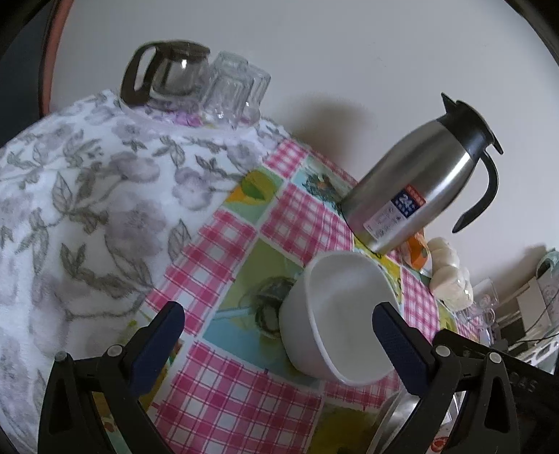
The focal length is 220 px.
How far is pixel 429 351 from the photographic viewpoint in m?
0.061

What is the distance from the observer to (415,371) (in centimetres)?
6.0

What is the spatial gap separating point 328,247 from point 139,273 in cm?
21.1

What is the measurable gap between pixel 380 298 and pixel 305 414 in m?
0.128

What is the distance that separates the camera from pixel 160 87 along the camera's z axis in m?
0.260

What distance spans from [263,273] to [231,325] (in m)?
0.060

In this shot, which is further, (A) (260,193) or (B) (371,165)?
(B) (371,165)

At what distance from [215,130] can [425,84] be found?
41.5 centimetres

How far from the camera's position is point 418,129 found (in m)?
0.246

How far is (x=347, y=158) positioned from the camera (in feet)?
1.504

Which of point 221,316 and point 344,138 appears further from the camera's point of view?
point 344,138

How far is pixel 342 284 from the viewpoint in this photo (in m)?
0.204

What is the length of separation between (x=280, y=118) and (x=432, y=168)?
32.6 cm

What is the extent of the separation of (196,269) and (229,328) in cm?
5.6

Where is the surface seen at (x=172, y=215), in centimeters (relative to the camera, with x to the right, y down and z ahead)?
(-10.1, -1.1, 19.3)

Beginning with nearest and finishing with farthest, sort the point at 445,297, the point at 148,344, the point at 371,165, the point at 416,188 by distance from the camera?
the point at 148,344
the point at 416,188
the point at 445,297
the point at 371,165

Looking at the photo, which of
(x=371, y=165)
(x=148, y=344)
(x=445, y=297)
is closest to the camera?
(x=148, y=344)

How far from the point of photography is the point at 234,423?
0.110m

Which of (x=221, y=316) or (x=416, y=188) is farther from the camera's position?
(x=416, y=188)

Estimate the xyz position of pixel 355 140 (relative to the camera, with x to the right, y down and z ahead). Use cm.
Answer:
(16.1, -18.6, 43.0)

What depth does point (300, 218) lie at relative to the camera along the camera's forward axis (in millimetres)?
277

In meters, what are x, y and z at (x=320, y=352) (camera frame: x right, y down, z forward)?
(0.025, 0.075, 0.115)

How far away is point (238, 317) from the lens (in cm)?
16.7
